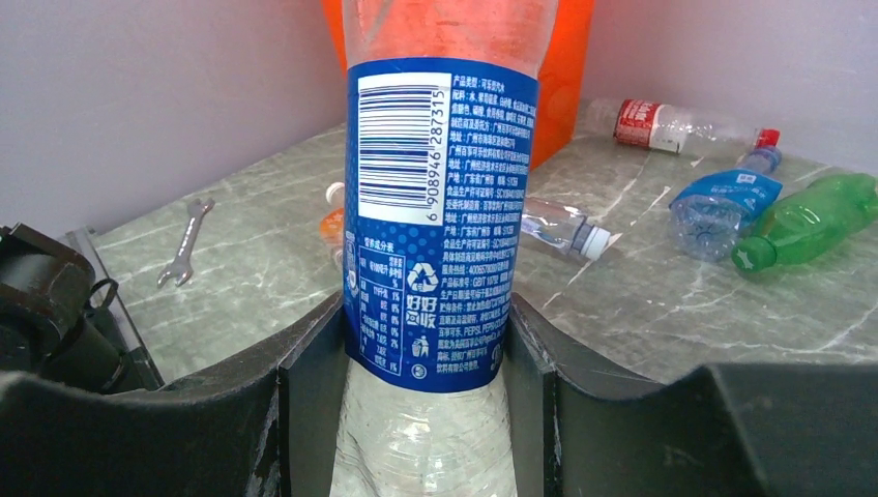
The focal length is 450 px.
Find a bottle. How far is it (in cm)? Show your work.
Pixel: (824, 212)
Endpoints: (790, 195), (822, 252)
Size in the image = sqrt((822 - 790)^2 + (252 - 195)^2) = 65 px
Real size: about 5.8 cm
Distance = focal length * real size / size in the image = 450 * 5.8 / 65 = 40.2 cm
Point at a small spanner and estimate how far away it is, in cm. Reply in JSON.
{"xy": [178, 269], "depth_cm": 51.1}
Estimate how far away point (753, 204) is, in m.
0.438
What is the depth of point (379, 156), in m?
0.106
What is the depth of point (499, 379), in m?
0.127
